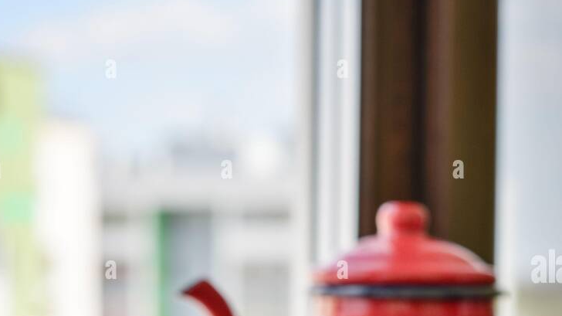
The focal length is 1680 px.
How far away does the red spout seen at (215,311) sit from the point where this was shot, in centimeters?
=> 99.5 centimeters
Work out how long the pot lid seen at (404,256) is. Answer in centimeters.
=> 10.0 centimeters
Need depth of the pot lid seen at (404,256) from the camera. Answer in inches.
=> 40.2 inches
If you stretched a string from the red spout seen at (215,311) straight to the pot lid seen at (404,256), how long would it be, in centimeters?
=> 12.3 centimeters
